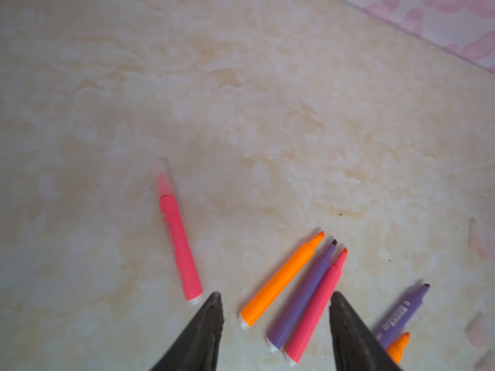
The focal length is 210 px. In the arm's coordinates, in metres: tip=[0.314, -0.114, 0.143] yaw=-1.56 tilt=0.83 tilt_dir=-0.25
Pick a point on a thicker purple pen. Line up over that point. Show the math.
Thicker purple pen: pixel (283, 326)
Spot straight below the gripper: (238, 281)
Gap right in the picture ≈ 0.044 m
Gap up in the picture ≈ -0.038 m
Picture right, in the arm's axes = (cos(yaw), sin(yaw)) = (cos(-1.56), sin(-1.56)) = (0.011, -1.000)
Picture up, in the arm's axes = (-sin(yaw), cos(yaw)) = (1.000, 0.011)
Move = gap right × picture right + gap up × picture up = 0.044 × (0.011, -1.000) + (-0.038) × (1.000, 0.011) = (-0.038, -0.044) m
Goal = tip + move = (0.314, -0.114) + (-0.038, -0.044) = (0.276, -0.158) m
Length of the move = √((-0.038)² + (-0.044)²) = 0.058 m
Lined up before the move (within 0.02 m)? 0.058 ≥ 0.02, so no
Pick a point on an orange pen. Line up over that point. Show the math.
Orange pen: pixel (279, 281)
Spot straight below the gripper: (238, 281)
Gap right in the picture ≈ 0.040 m
Gap up in the picture ≈ -0.001 m
Picture right, in the arm's axes = (cos(yaw), sin(yaw)) = (cos(-1.56), sin(-1.56)) = (0.011, -1.000)
Picture up, in the arm's axes = (-sin(yaw), cos(yaw)) = (1.000, 0.011)
Move = gap right × picture right + gap up × picture up = 0.040 × (0.011, -1.000) + (-0.001) × (1.000, 0.011) = (-0.001, -0.040) m
Goal = tip + move = (0.314, -0.114) + (-0.001, -0.040) = (0.313, -0.154) m
Length of the move = √((-0.001)² + (-0.040)²) = 0.040 m
Lined up before the move (within 0.02 m)? 0.040 ≥ 0.02, so no
